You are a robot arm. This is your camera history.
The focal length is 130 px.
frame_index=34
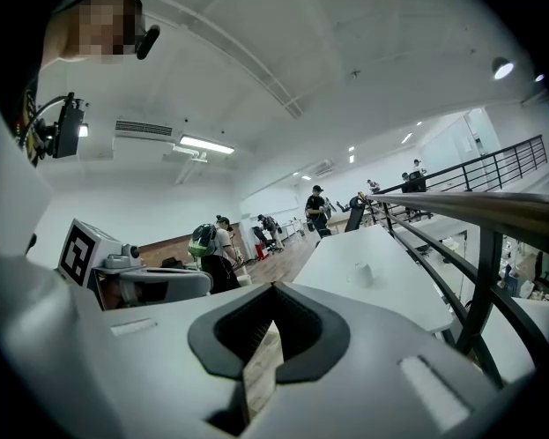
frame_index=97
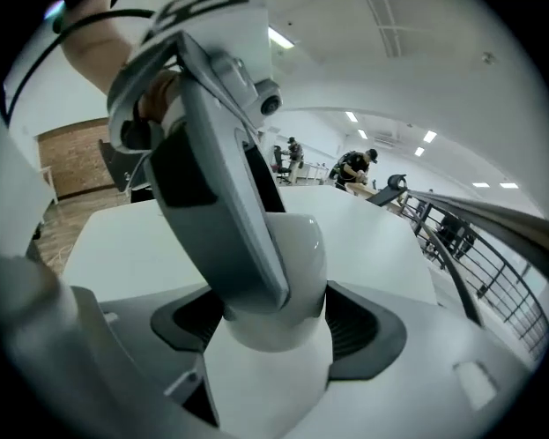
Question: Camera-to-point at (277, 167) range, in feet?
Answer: ~14 feet

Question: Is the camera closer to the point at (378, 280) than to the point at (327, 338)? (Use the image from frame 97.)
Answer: no

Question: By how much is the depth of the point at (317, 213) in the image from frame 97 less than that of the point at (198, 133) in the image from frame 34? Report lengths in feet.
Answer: 7 feet

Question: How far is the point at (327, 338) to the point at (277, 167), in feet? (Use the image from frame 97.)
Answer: ~14 feet

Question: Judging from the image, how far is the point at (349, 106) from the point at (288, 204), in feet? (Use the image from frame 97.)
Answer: ~10 feet

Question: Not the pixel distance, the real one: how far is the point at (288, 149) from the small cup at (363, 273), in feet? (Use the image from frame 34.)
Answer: ~12 feet

